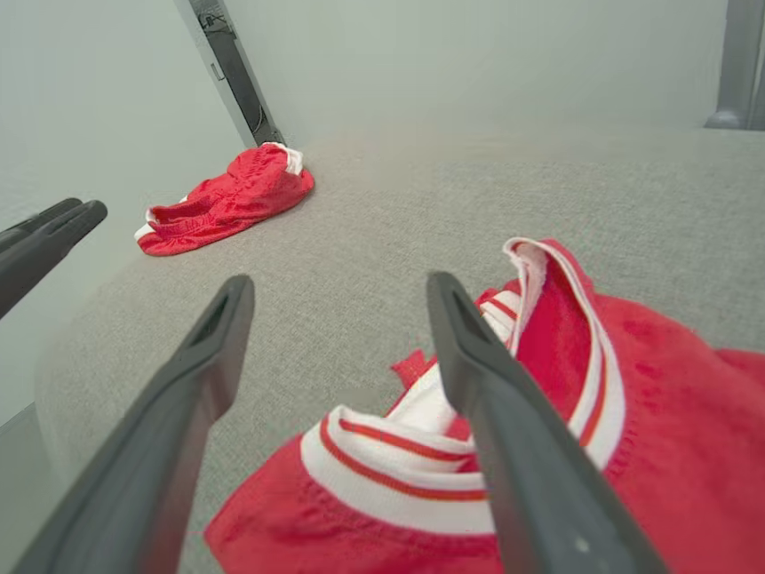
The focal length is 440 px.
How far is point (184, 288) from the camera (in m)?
0.40
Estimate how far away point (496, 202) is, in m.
0.32
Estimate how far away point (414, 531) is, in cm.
13.8
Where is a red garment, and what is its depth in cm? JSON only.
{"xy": [266, 181], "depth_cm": 41.9}
